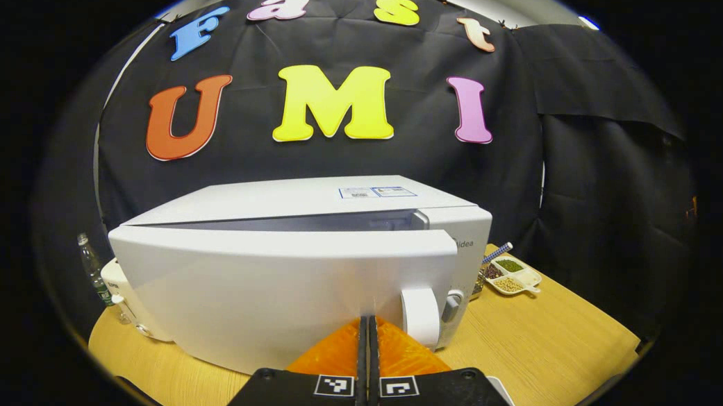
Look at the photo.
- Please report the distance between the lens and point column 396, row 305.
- About 132 millimeters from the camera.
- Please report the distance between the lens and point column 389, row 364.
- About 75 millimeters from the camera.
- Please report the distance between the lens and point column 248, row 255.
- About 117 millimeters from the camera.
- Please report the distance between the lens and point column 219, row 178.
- About 533 millimeters from the camera.
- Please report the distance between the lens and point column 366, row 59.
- About 581 millimeters from the camera.
